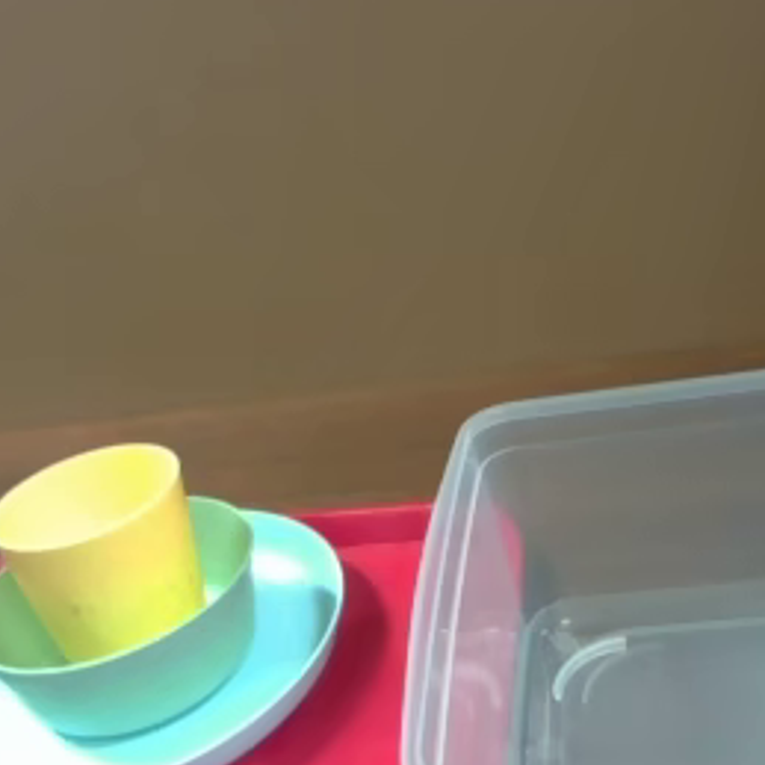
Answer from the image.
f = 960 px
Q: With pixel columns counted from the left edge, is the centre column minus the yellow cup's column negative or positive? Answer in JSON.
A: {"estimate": "positive"}
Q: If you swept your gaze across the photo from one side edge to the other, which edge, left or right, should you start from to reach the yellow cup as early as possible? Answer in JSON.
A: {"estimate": "left"}
